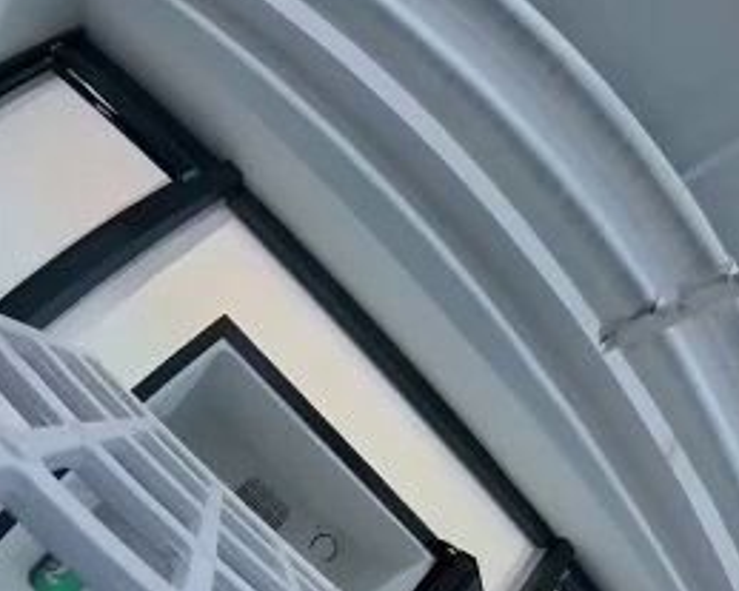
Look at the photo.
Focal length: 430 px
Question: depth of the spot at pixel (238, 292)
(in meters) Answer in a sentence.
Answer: The spot at pixel (238, 292) is at a depth of 1.266 meters.

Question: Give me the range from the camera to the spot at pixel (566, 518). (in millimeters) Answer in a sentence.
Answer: In camera coordinates, the spot at pixel (566, 518) has a depth of 1168 millimeters.

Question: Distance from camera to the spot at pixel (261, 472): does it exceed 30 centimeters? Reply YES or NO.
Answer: YES

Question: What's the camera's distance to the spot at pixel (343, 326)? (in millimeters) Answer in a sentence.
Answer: The depth of the spot at pixel (343, 326) is 1339 millimeters.

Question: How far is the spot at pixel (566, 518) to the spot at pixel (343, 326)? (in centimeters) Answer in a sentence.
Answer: The segment joining the spot at pixel (566, 518) and the spot at pixel (343, 326) has a length of 94.3 centimeters.

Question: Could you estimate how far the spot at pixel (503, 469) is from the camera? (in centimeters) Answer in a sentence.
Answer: The spot at pixel (503, 469) has a depth from the camera of 128.1 centimeters.

